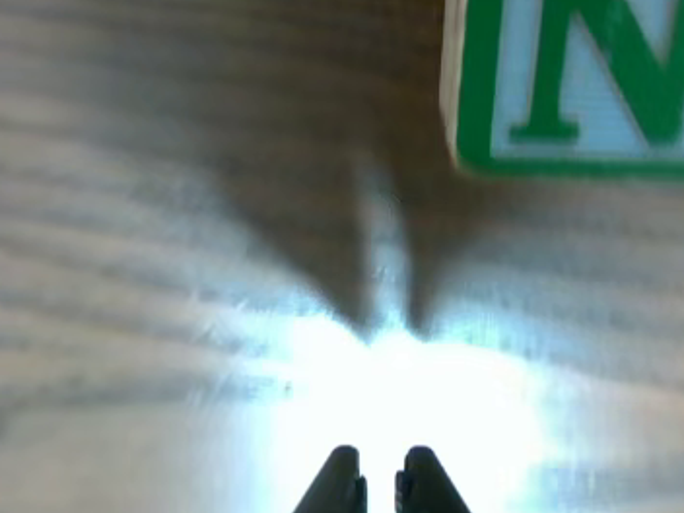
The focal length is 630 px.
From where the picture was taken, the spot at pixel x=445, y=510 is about 74 mm away.
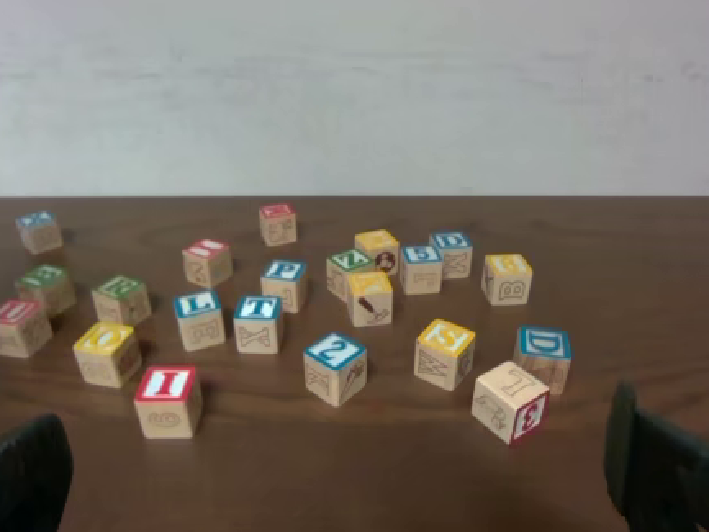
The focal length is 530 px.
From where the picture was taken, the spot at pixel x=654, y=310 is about 433 mm away.
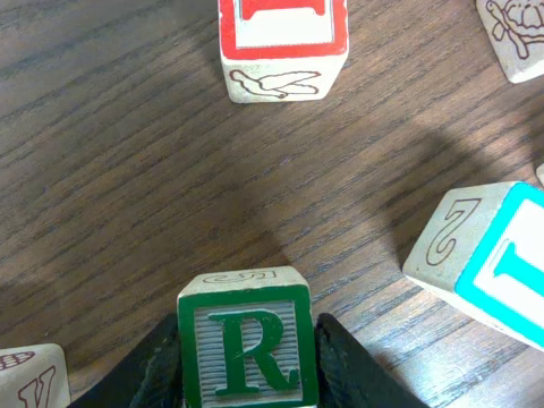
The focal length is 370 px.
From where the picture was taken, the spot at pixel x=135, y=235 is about 110 mm away.
